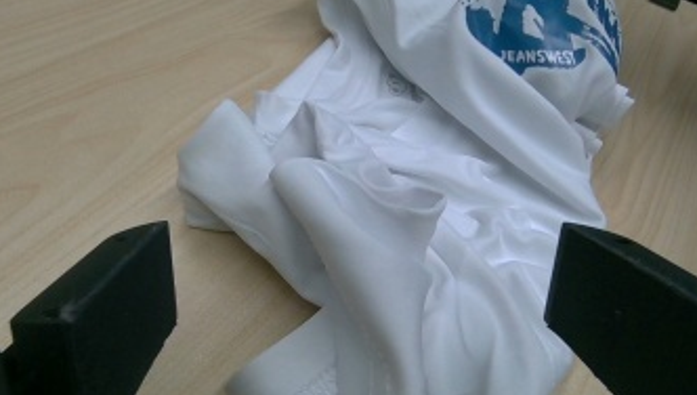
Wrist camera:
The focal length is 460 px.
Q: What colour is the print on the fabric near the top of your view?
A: The print is blue.
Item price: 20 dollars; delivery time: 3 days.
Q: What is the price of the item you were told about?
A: 20 dollars
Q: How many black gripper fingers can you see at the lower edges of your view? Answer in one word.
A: Two
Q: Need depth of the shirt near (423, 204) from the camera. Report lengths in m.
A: 0.110
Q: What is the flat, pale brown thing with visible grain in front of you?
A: A wooden surface
